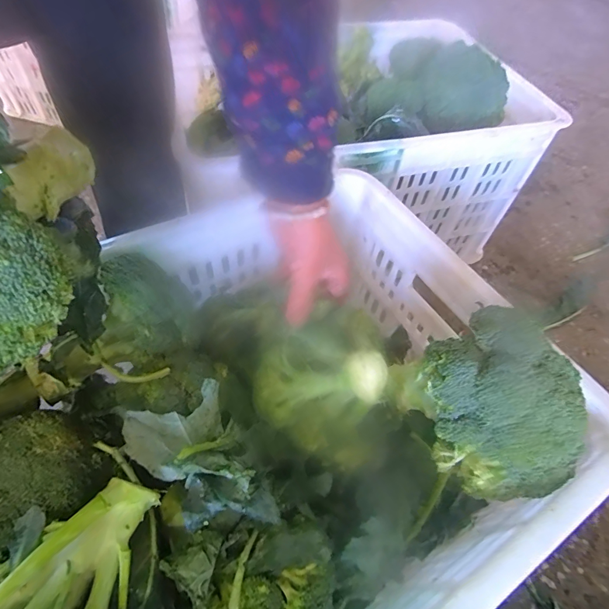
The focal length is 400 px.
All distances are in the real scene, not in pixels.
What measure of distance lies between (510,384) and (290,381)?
0.169m

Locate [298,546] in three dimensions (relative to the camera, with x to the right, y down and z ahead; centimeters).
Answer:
(-0.4, 15.6, 26.0)

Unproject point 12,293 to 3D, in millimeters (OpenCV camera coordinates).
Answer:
(-132, -5, 182)

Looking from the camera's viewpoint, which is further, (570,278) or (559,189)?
(559,189)

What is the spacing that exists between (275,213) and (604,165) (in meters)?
1.067

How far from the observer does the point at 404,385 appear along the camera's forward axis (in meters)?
0.343

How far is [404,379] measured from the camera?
345 millimetres

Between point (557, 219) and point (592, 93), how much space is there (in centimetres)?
76.1

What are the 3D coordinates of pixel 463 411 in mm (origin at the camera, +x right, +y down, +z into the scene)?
(101, 68, 256)

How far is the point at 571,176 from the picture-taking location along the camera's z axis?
3.272ft

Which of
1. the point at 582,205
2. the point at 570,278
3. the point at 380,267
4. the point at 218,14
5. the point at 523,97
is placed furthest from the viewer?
the point at 582,205

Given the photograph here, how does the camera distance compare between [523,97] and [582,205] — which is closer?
[523,97]

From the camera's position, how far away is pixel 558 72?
58.90 inches

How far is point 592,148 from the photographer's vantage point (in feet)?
3.504

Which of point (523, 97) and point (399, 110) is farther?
point (523, 97)

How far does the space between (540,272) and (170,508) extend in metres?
0.797

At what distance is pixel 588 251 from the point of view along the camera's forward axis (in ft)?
2.694

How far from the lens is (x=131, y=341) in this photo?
1.145ft

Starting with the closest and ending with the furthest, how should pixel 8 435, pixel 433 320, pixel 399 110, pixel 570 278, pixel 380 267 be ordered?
pixel 8 435 < pixel 433 320 < pixel 380 267 < pixel 399 110 < pixel 570 278

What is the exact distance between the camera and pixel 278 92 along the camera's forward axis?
0.269 metres

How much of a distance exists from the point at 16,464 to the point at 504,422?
1.025ft

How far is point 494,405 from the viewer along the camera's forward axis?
245 millimetres

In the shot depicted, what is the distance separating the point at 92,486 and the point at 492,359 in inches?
11.17
